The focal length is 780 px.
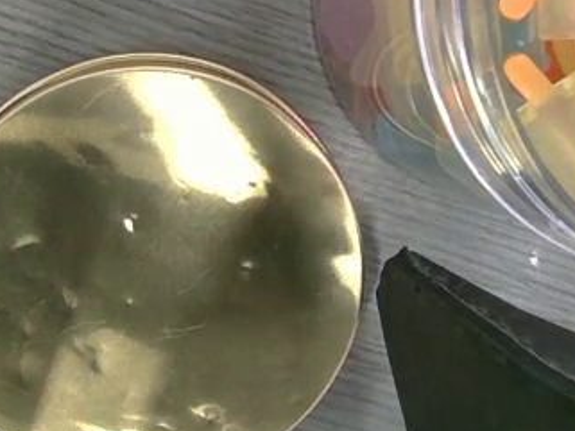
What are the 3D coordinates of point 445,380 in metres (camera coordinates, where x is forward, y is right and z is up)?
(0.121, 0.023, -0.024)

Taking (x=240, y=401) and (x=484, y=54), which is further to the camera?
(x=240, y=401)

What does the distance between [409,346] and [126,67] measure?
6.9cm

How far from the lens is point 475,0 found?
0.10m

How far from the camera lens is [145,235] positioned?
0.456ft

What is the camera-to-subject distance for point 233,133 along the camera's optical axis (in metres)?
0.14

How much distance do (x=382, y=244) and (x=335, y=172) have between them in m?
0.03

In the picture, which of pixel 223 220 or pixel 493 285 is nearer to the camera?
pixel 223 220

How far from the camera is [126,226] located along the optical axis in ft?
0.45

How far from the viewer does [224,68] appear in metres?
0.15

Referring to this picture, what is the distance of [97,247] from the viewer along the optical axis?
0.14 metres

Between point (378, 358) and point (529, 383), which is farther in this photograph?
point (378, 358)

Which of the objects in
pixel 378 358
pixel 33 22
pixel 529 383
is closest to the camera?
pixel 529 383

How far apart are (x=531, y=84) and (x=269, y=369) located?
71mm

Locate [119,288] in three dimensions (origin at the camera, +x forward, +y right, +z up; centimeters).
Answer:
(14.0, -3.1, -1.3)

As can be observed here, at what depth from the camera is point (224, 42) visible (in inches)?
5.78

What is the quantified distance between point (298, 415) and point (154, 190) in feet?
0.17

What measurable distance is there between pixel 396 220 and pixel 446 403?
5.0cm

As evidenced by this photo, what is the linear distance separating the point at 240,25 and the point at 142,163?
0.111 feet

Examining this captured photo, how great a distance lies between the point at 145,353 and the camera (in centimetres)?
14.4

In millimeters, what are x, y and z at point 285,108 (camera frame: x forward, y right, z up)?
(145, -1, 20)

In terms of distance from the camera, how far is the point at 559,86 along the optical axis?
4.50 inches

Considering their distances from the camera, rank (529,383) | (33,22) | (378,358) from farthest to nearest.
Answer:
(378,358), (33,22), (529,383)
